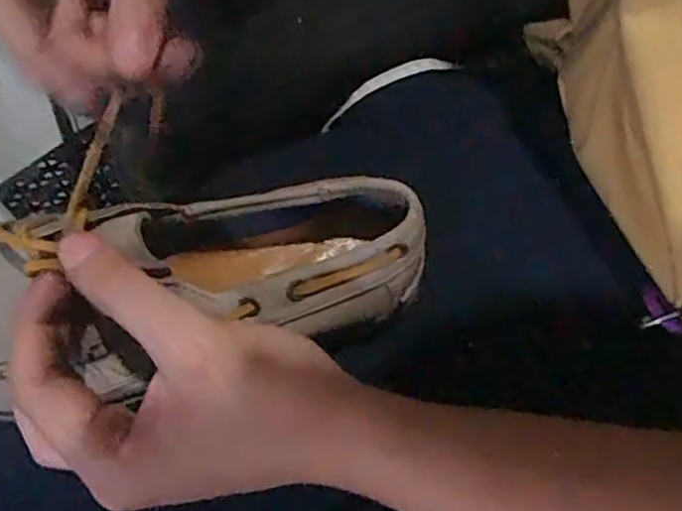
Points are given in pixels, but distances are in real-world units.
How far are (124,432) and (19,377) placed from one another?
4.2 cm

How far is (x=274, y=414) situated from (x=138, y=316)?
0.06 m

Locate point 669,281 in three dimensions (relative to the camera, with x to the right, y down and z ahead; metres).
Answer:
(0.156, 0.013, 0.301)

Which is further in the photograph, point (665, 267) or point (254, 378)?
point (665, 267)

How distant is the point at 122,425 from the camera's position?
0.23 meters

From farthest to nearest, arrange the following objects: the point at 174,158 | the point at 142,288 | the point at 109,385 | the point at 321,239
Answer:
the point at 174,158 > the point at 321,239 > the point at 109,385 > the point at 142,288

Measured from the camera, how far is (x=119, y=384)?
0.926ft

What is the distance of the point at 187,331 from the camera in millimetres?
221

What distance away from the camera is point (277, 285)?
277 millimetres

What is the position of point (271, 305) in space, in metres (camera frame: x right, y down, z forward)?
(-0.032, 0.022, 0.280)

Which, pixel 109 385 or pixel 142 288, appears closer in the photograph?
pixel 142 288

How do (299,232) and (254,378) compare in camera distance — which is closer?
(254,378)

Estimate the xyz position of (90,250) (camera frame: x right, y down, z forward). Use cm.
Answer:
(-9.3, -0.2, 22.9)

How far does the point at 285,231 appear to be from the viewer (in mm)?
317

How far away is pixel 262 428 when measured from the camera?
22.8 cm

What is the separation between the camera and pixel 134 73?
23.3 centimetres

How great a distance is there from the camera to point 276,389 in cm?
22.8

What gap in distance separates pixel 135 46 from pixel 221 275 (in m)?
0.12

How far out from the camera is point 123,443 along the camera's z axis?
8.73 inches

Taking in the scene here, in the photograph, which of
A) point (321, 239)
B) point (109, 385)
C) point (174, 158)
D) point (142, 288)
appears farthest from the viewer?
point (174, 158)

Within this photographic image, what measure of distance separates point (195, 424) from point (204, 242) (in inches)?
4.33

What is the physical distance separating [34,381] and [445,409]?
16.9cm
